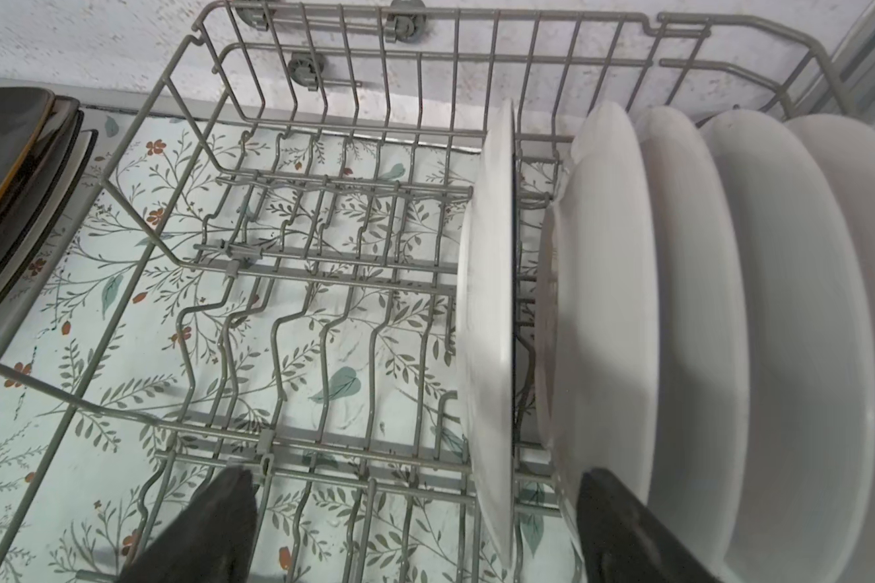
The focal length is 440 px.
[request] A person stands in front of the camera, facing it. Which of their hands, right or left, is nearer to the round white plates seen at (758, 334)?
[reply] Left.
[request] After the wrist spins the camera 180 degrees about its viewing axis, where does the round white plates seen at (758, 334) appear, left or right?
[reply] Left.
